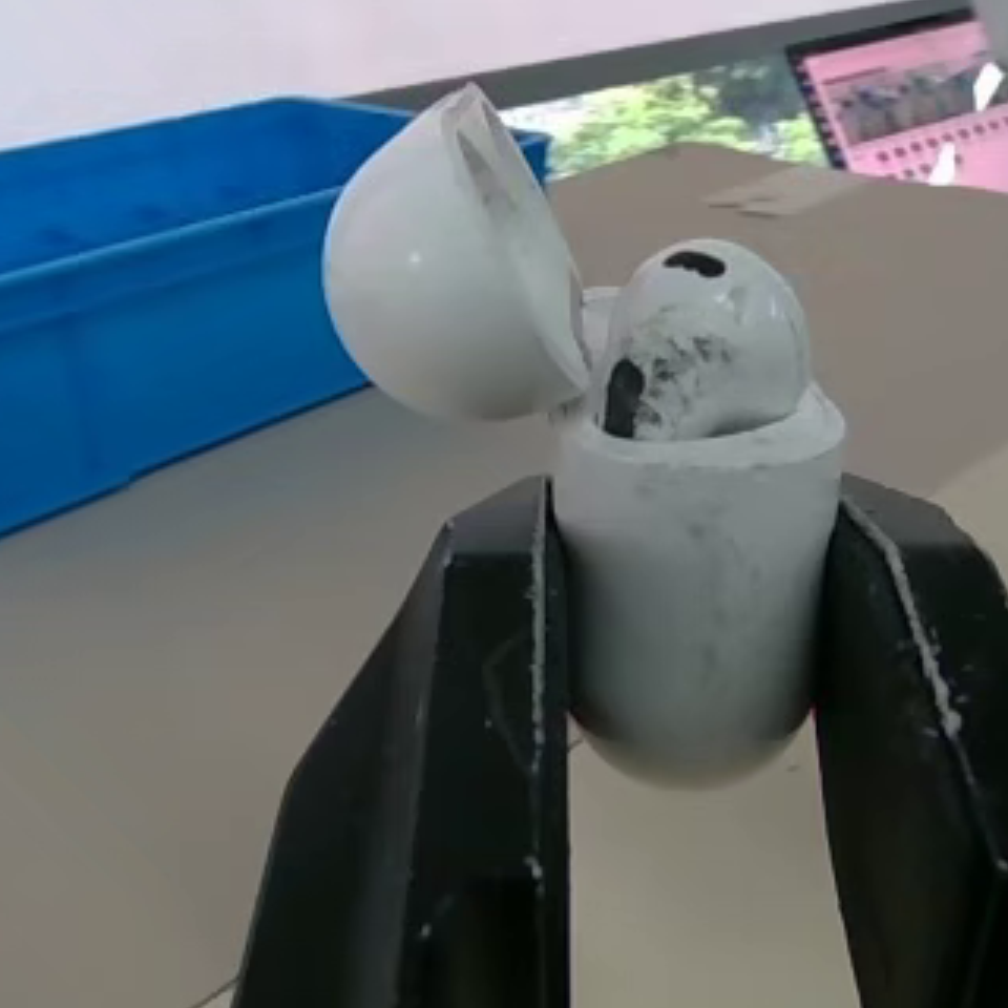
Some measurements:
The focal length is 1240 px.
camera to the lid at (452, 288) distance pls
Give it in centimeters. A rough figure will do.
8 cm

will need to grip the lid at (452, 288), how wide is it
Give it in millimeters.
17 mm

